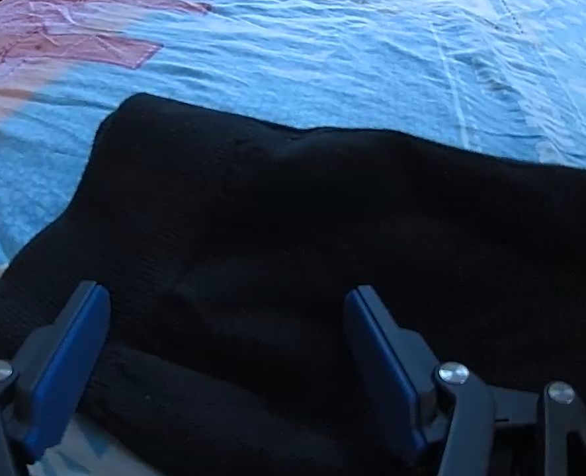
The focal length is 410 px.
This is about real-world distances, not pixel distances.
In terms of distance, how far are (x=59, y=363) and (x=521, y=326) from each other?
0.13 m

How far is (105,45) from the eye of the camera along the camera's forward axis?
251mm

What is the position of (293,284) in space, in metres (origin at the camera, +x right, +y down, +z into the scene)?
(0.000, 0.014, 0.123)

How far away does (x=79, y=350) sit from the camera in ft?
0.27

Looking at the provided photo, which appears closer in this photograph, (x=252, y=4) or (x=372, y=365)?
(x=372, y=365)

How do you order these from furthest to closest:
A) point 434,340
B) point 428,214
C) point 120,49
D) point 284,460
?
point 120,49
point 428,214
point 434,340
point 284,460

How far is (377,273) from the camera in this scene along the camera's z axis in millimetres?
127

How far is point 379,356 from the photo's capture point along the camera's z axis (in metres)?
0.09

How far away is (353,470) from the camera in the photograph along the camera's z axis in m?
0.09

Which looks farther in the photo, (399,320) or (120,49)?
(120,49)

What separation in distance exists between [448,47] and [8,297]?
34.8 centimetres

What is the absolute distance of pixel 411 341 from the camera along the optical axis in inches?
3.59

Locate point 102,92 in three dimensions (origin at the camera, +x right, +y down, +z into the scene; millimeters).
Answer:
(-111, -85, 208)

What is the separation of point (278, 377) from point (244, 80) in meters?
0.19

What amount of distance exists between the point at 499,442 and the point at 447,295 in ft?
0.20

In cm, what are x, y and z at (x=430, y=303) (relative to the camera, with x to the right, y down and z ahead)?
(4.4, 2.1, 12.3)

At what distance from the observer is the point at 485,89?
259mm

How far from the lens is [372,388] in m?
0.09

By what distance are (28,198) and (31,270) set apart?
0.06 meters

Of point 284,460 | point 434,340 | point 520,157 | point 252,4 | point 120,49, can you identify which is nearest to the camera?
point 284,460

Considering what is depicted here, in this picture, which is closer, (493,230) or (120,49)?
(493,230)

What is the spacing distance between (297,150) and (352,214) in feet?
0.10

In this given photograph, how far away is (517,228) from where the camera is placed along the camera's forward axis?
0.439 feet
